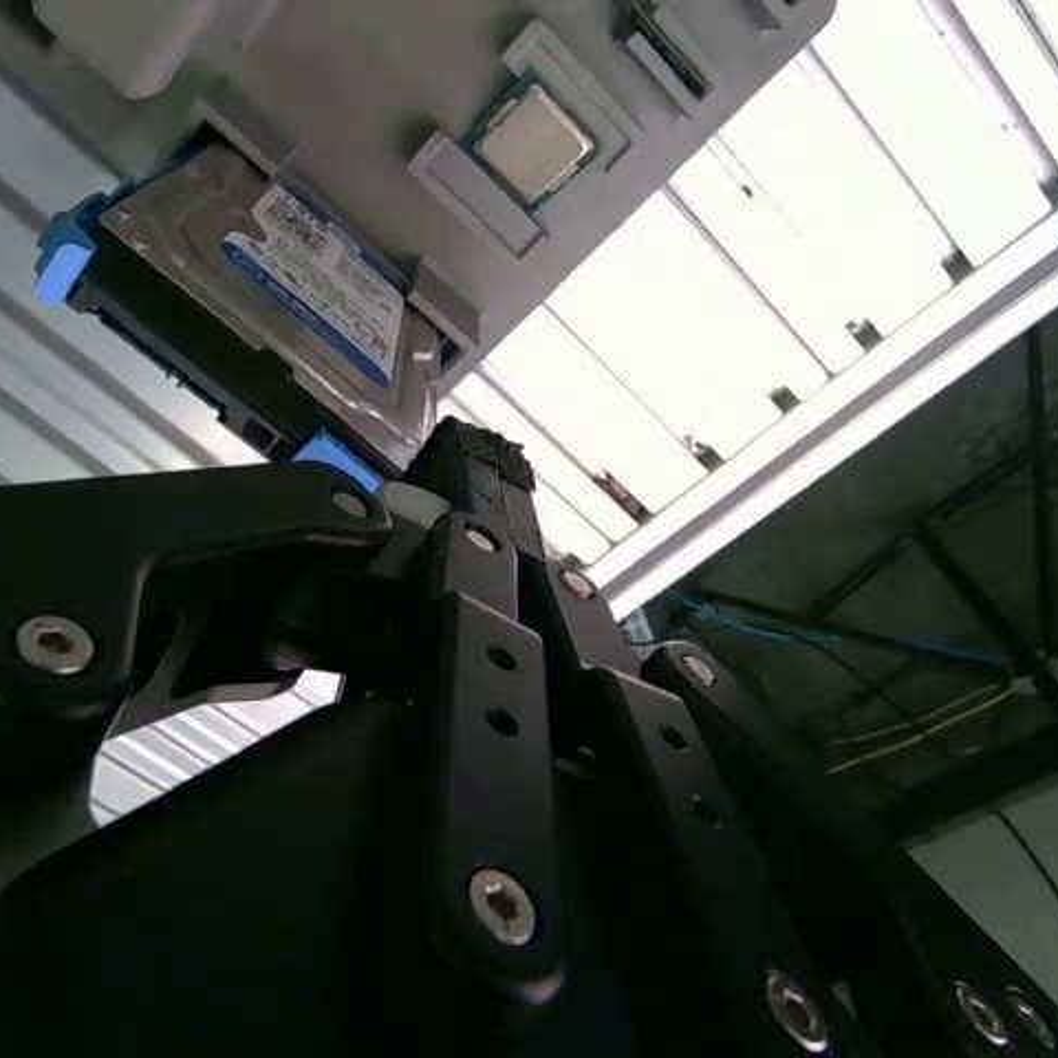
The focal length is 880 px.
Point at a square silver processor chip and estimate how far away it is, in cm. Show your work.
Position in the image: (534, 144)
Edges: (500, 110), (567, 177)
Size in pixels = √((567 − 500)² + (177 − 110)²) = 95 px
Physical size ≈ 3.3 cm
Depth = focal length × physical size ÷ size in pixels = 880 × 3.3 ÷ 95 = 30.6 cm
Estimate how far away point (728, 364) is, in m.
0.368
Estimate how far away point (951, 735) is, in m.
1.527
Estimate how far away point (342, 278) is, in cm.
28.2
